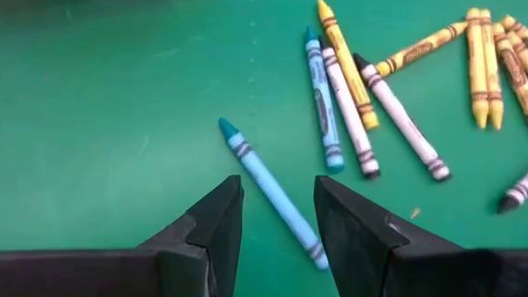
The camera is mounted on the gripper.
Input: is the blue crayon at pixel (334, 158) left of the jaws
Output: Nope
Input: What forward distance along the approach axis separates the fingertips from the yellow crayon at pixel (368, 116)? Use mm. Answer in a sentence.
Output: The yellow crayon at pixel (368, 116) lies ahead of the gripper tips, along the gripper axis, by 65 millimetres.
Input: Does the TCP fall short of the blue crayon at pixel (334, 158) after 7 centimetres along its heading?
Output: Nope
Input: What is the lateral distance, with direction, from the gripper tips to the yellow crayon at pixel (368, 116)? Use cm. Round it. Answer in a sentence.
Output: Compared with the fingertips, the yellow crayon at pixel (368, 116) sits off to the side by 6 centimetres right.
